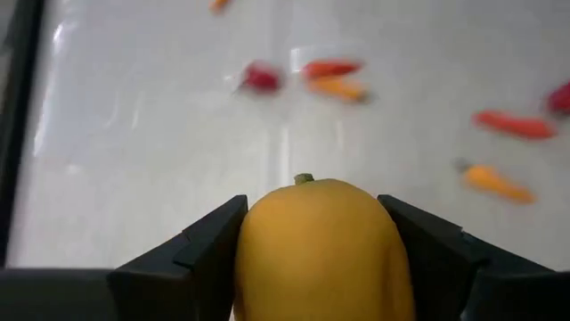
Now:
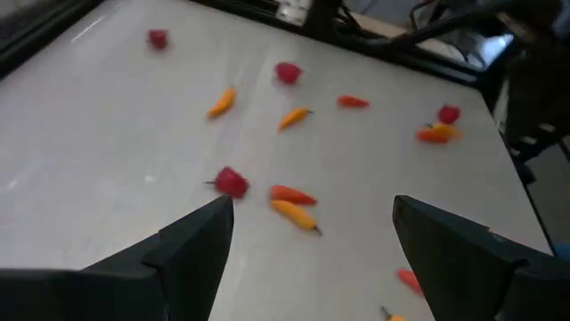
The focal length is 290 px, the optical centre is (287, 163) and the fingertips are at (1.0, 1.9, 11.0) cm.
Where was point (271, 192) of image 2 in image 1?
[309, 69]
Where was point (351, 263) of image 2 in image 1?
[415, 122]
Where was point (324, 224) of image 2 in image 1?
[377, 87]
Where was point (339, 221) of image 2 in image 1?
[396, 78]
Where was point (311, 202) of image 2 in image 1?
[357, 67]
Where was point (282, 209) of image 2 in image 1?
[325, 85]
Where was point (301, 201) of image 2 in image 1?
[345, 69]
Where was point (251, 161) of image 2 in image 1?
[278, 42]
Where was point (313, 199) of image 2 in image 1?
[358, 62]
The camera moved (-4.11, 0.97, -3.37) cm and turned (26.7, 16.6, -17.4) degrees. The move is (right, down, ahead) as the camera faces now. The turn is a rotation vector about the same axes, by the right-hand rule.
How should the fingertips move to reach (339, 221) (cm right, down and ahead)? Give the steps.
Match in image 1: (396, 78)
Lens distortion: small
Without the rotation = (396, 78) rotated by (-26.7, -16.6, 17.4) degrees = (306, 238)
Parallax in x = 306 - 339 = -33 px
Pixels from centre = 306 - 287 = 19 px
Depth = (focal length * move right - pixels from centre * move ahead) / parallax = (290 * (-4.11) - 19 * (-3.37)) / (-33) = (-1191.9 - (-64.03)) / (-33) = -1127.87 / (-33) = 34.2 cm
Right of the camera = (x - centre x) * depth / focal length = (339 - 287) * 34.2 / 290 = 6.1 cm
Down from the camera = (y - centre y) * depth / focal length = (221 - 163) * 34.2 / 290 = 6.8 cm
From the fingertips = (right, down, depth) - fingertips = (6.1, 6.8, 34.2) - (1.0, 1.9, 11.0) = (5.1, 4.9, 23.2) cm
Between the fingers? no
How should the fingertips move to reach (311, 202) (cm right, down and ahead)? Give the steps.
Match in image 1: (357, 67)
Lens distortion: small
Without the rotation = (357, 67) rotated by (-26.7, -16.6, 17.4) degrees = (274, 217)
Parallax in x = 274 - 311 = -37 px
Pixels from centre = 274 - 287 = -13 px
Depth = (focal length * move right - pixels from centre * move ahead) / parallax = (290 * (-4.11) - (-13) * (-3.37)) / (-37) = (-1191.9 - 43.81) / (-37) = -1235.71 / (-37) = 33.4 cm
Right of the camera = (x - centre x) * depth / focal length = (311 - 287) * 33.4 / 290 = 2.8 cm
Down from the camera = (y - centre y) * depth / focal length = (202 - 163) * 33.4 / 290 = 4.5 cm
From the fingertips = (right, down, depth) - fingertips = (2.8, 4.5, 33.4) - (1.0, 1.9, 11.0) = (1.8, 2.6, 22.4) cm
Between the fingers? no
